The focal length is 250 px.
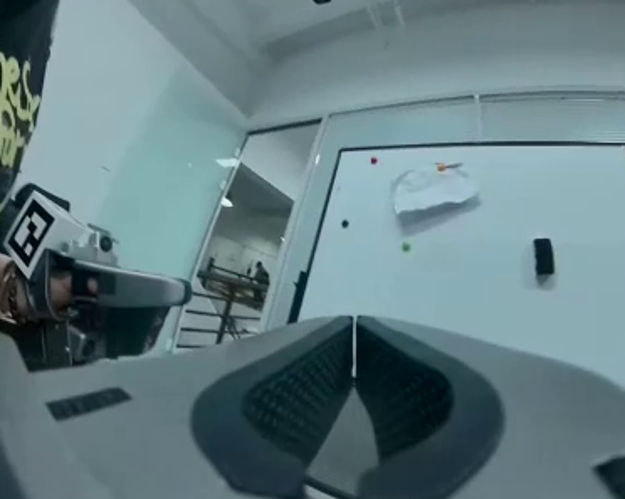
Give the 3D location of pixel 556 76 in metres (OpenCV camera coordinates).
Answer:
(1.563, -1.049, 0.915)

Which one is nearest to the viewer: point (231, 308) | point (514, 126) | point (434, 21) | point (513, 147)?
point (513, 147)

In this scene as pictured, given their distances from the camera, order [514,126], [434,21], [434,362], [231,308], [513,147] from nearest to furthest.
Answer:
[434,362] → [513,147] → [514,126] → [434,21] → [231,308]

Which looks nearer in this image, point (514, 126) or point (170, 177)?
point (514, 126)

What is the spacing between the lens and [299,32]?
6.823 feet

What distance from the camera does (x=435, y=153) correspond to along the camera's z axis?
848 millimetres

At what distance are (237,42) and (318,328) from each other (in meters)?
3.02

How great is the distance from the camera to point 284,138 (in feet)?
7.25

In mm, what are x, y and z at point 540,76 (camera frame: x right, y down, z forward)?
(1466, -1066, 982)

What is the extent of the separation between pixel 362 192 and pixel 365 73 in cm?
146.4

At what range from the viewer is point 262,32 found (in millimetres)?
2140

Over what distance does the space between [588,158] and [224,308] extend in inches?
122.33

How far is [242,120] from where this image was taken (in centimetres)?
224.6

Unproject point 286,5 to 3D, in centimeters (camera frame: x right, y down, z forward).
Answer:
(-36.1, -232.9, 179.2)

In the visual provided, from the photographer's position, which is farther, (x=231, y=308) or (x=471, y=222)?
(x=231, y=308)

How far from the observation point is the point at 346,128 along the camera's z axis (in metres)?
1.68

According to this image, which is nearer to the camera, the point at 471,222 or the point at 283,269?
the point at 471,222

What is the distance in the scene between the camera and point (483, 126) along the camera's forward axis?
1158 millimetres

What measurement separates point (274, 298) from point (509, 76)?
6.984 feet

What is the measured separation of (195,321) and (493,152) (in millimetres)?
2871

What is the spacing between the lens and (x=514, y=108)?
1070mm

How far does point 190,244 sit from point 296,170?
1.12 meters

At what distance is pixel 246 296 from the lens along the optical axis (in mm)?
2811
